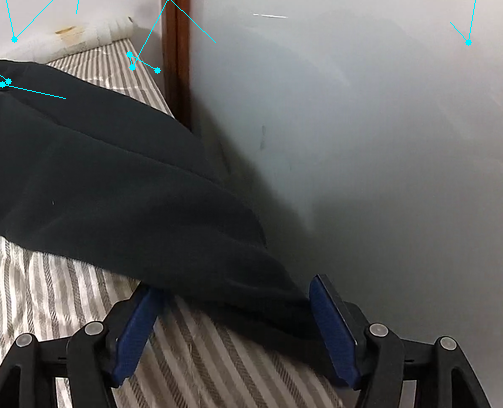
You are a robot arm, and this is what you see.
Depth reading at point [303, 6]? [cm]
20.7 cm

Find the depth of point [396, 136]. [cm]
18.7 cm

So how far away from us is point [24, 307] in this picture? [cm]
12.2 cm

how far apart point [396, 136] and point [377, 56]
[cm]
6.8 cm

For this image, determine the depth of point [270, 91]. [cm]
30.6 cm

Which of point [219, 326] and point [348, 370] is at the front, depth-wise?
point [348, 370]

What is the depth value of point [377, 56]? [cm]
17.2 cm

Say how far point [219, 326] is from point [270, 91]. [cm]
27.4 cm

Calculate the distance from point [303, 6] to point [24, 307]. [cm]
35.7 cm

